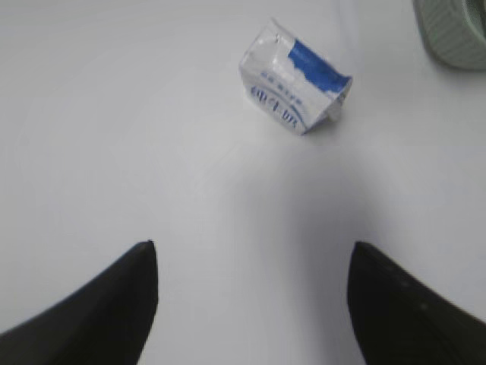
How far vertically does the pale green basket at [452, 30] sit from the gripper's forward line, in the gripper's own frame? Answer in cm. Just the number. Positive means up.
7.3
if the hand moves 41 cm straight ahead, does it still fall short of the pale green basket
(yes/no)
no
how far left-right is the pale green basket relative to the hand
Answer in cm. Just the number. Count right as positive.
14.7
